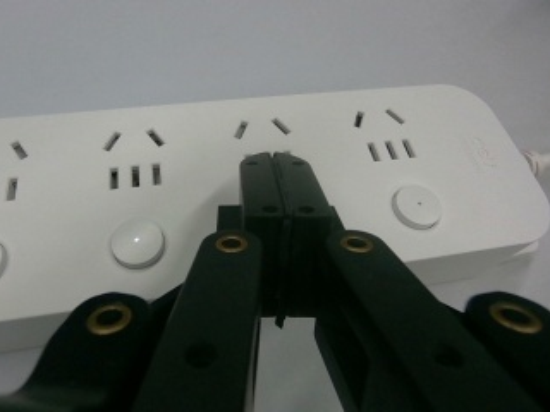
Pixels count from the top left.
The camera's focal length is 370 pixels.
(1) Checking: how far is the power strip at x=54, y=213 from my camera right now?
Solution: roughly 10.3 centimetres
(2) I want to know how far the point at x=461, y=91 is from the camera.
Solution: roughly 14.8 centimetres
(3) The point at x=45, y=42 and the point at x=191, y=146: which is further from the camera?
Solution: the point at x=45, y=42
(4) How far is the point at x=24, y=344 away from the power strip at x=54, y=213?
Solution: roughly 4.1 centimetres
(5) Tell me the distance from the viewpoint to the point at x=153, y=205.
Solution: roughly 10.9 centimetres
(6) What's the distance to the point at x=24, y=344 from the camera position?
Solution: roughly 10.5 centimetres
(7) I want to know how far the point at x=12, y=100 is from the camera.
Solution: roughly 15.8 centimetres
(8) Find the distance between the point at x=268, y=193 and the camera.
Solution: roughly 9.0 centimetres
